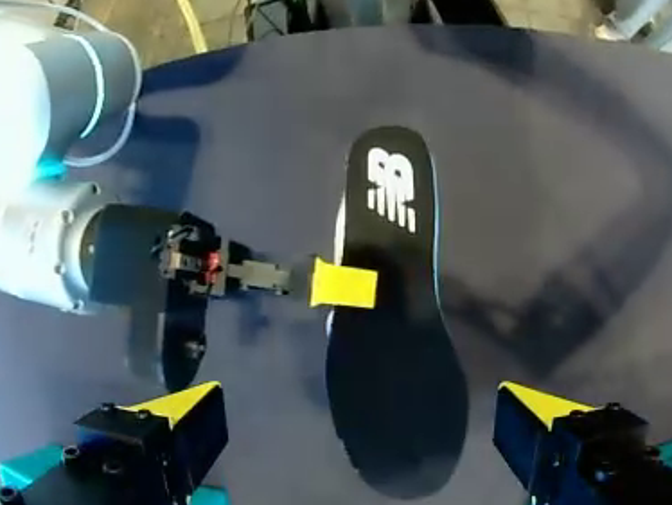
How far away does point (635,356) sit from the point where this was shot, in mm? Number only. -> 375
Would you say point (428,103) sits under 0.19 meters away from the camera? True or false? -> false
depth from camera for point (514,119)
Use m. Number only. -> 0.439
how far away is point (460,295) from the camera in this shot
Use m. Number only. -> 0.422
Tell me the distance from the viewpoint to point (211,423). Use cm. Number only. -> 9.7
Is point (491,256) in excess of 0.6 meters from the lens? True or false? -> false
